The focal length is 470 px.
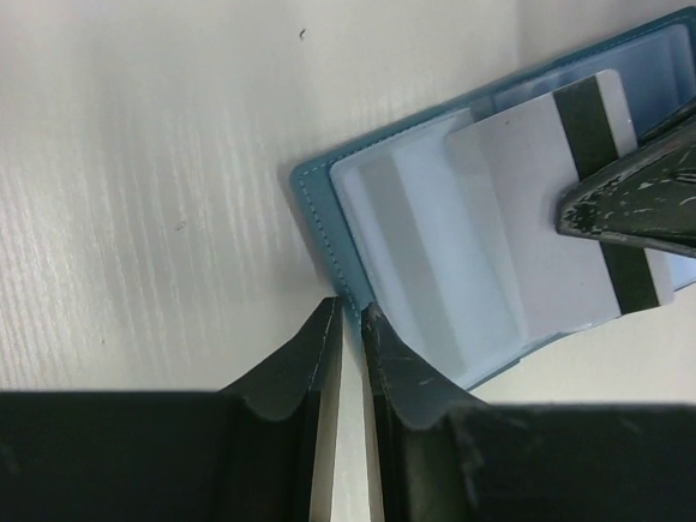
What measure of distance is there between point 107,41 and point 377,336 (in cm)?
10.8

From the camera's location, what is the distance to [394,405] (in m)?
0.07

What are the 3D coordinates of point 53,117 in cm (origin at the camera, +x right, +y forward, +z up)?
(-8.1, 12.6, 3.9)

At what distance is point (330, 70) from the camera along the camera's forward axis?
0.14m

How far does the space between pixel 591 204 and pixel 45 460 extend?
0.16 metres

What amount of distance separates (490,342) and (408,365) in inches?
3.76

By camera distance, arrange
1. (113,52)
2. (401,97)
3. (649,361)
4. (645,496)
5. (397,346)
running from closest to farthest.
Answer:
(645,496) < (397,346) < (113,52) < (401,97) < (649,361)

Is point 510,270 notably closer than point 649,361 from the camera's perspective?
Yes

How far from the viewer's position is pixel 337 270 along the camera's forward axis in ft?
0.52

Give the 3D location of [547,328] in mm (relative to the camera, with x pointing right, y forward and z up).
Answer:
(74, 174, -25)

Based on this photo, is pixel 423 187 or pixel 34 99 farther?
pixel 423 187

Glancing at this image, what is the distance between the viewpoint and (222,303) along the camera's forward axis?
5.89 inches

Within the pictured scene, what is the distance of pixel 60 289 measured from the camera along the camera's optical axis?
0.444ft

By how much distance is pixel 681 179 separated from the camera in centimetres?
13.6

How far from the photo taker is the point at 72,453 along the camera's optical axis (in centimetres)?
3.2

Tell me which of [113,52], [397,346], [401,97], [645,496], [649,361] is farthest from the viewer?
[649,361]

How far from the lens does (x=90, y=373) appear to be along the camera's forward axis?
142 mm

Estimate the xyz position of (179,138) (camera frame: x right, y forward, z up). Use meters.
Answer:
(-0.049, 0.136, 0.036)

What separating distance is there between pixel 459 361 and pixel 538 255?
48 mm

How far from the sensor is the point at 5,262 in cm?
13.0

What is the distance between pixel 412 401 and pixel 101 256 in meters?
0.11

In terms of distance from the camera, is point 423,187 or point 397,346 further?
point 423,187

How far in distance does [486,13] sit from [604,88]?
0.04 metres
